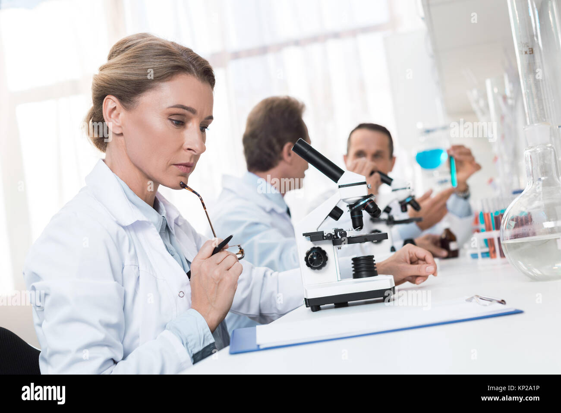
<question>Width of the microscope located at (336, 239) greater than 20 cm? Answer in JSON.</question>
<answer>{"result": false}</answer>
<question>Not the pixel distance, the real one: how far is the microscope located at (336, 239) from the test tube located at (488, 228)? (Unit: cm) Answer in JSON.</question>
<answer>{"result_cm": 62}</answer>
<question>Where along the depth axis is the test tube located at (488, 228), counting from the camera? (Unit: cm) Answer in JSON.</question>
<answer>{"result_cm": 149}</answer>
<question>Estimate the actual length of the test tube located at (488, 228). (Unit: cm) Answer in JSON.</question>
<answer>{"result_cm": 13}</answer>
